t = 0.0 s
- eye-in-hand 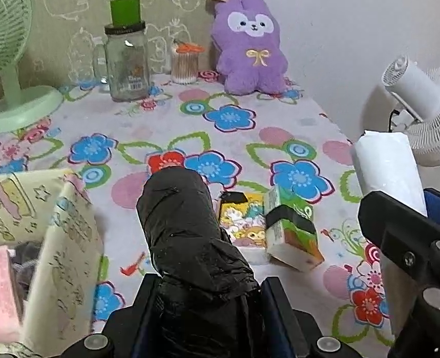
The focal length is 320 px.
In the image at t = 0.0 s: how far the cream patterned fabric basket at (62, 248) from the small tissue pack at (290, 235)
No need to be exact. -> About 18 centimetres.
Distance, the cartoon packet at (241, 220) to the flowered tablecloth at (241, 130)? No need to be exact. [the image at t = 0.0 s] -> About 21 centimetres.
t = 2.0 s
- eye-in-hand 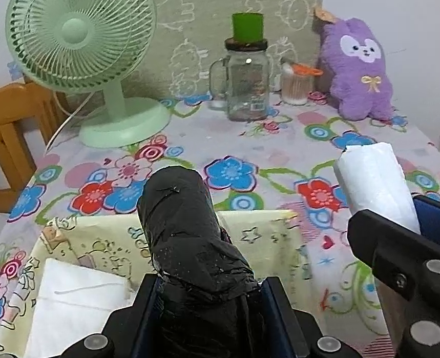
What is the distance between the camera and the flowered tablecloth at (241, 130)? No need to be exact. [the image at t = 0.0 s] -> About 47 centimetres.
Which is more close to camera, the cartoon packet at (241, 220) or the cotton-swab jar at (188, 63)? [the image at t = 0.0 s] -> The cartoon packet.
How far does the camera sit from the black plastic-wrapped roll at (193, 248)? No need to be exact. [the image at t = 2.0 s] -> About 10 centimetres.
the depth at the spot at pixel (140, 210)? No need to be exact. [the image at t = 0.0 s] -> About 13 centimetres.
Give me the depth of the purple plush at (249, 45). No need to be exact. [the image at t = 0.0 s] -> About 55 centimetres.
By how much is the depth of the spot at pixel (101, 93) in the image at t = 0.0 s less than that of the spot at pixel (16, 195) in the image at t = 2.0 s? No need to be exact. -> 13 centimetres.
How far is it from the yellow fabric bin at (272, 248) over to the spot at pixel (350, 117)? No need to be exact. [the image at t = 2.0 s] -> About 41 centimetres.
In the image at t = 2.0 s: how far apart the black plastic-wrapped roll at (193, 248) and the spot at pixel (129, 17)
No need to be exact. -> About 37 centimetres.
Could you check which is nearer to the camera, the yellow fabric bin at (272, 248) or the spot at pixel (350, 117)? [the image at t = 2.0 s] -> The yellow fabric bin at (272, 248).
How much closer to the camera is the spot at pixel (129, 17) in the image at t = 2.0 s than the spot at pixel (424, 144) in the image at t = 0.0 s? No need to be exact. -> 27 centimetres.
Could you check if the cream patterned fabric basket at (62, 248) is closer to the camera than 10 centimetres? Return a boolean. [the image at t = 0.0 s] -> False
